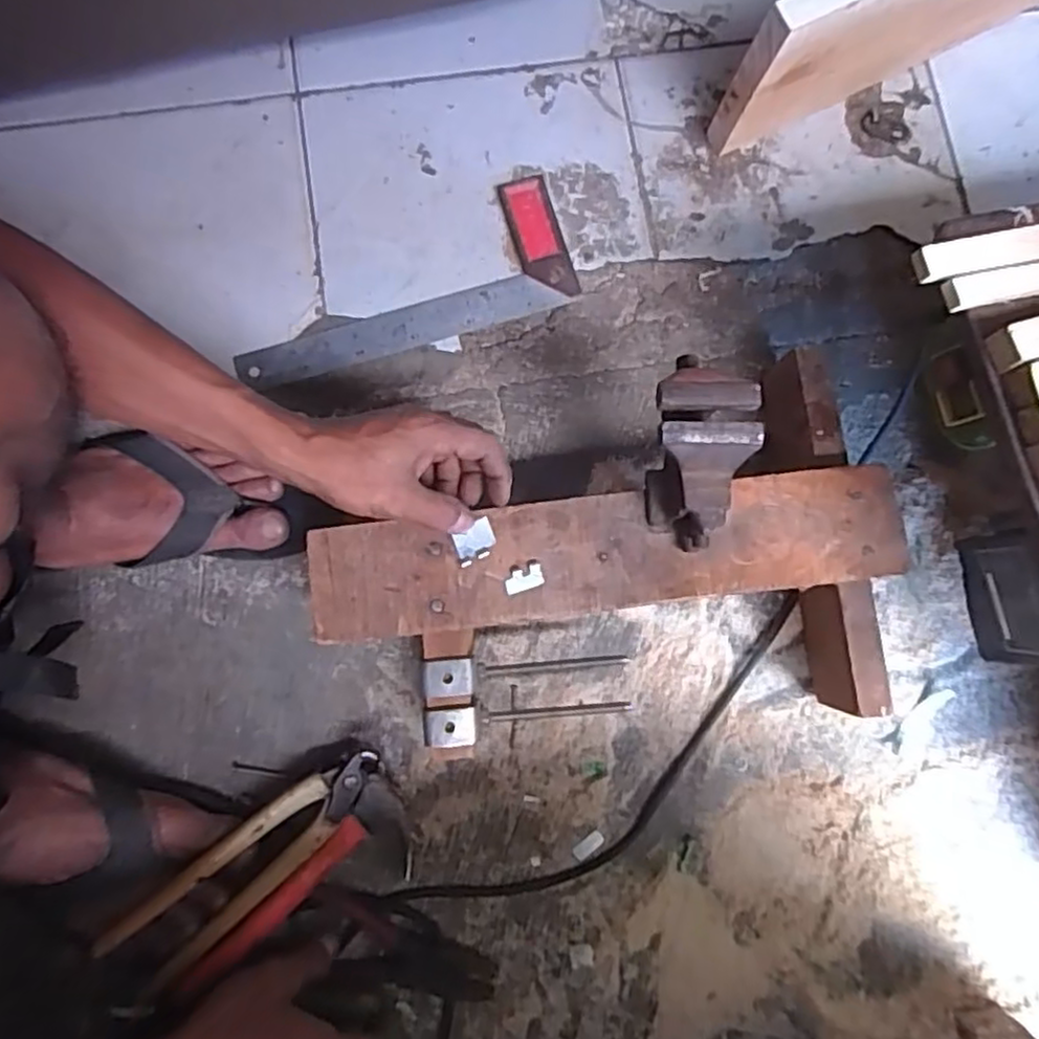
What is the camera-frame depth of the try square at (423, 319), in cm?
63.0
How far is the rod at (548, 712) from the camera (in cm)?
52.2
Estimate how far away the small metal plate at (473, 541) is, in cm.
49.4
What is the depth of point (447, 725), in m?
0.49
